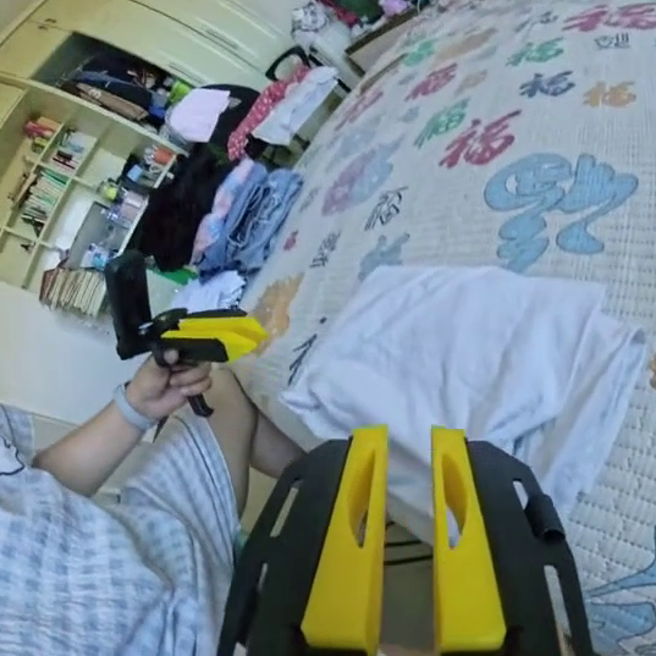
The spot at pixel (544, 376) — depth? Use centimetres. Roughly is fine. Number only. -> 18
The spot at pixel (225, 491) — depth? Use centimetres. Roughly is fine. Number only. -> 44
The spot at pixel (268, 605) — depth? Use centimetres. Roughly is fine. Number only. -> 5
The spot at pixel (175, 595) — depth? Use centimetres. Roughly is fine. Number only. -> 21
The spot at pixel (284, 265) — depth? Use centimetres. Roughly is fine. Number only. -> 63
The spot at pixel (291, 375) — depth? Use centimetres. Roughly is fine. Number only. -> 43
